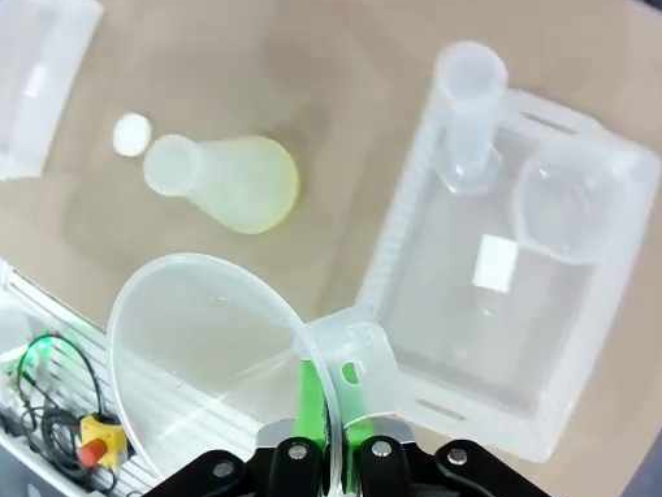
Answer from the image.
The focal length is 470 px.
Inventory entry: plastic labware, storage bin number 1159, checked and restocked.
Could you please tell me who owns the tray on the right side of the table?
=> I'm sorry, but the photo doesn't show who owns the tray.
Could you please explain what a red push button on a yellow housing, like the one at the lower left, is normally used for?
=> A button like that is normally used as an emergency stop to halt a machine quickly.
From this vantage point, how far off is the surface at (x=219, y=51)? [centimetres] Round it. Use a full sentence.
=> The camera is separated from the surface at (x=219, y=51) by 52 cm.
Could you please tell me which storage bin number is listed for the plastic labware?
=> The storage bin number listed for the plastic labware is 1159.
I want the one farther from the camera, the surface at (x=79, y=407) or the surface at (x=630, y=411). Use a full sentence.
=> Of the surface at (x=79, y=407) and the surface at (x=630, y=411), the one farther from the camera is the surface at (x=79, y=407).
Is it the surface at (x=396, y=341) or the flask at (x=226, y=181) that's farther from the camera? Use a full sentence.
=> Of the surface at (x=396, y=341) and the flask at (x=226, y=181), the more distant from the viewpoint is the surface at (x=396, y=341).
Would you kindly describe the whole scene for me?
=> A gripper with green fingertips is holding a large translucent piece of labware above a brown surface. A conical flask with a yellowish tint lies near a small white round object, and a translucent tray on the right holds more clear labware. At the lower left there are black cables and a yellow box with a red button.
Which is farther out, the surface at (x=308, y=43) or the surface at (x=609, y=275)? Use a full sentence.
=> Between the surface at (x=308, y=43) and the surface at (x=609, y=275), the greater distance from the camera belongs to the surface at (x=308, y=43).
